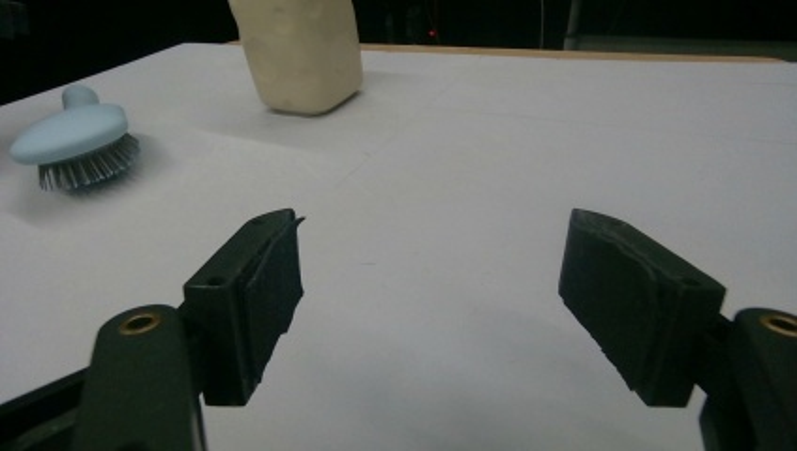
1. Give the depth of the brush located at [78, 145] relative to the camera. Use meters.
0.26
